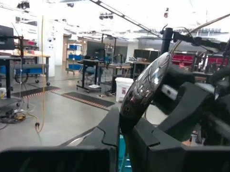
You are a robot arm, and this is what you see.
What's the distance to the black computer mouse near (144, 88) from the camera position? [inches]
~3.2 in

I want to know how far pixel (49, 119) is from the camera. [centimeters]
~266.1 cm

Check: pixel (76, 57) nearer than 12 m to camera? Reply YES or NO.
YES

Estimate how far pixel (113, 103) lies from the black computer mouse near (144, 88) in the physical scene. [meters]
~3.730 m

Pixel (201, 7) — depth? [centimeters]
~451.1 cm

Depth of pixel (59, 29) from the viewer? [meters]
~5.512 m

